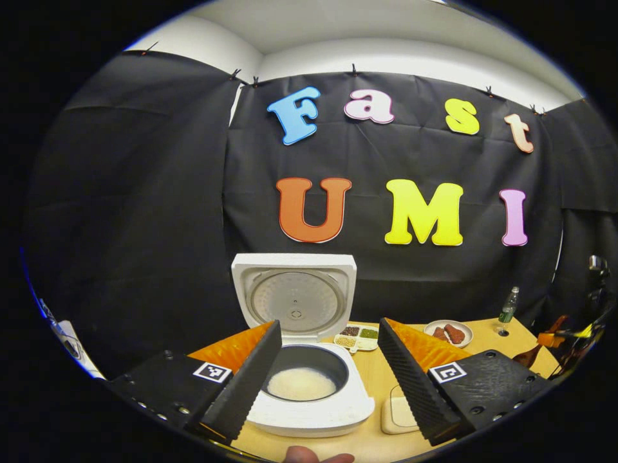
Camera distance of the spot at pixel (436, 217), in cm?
approximately 71.2 cm
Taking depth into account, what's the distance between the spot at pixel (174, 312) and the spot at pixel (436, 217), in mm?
approximately 1157 mm
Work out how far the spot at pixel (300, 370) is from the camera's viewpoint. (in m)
approximately 0.398 m
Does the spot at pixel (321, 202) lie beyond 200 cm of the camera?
no
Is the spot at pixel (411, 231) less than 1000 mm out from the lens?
yes
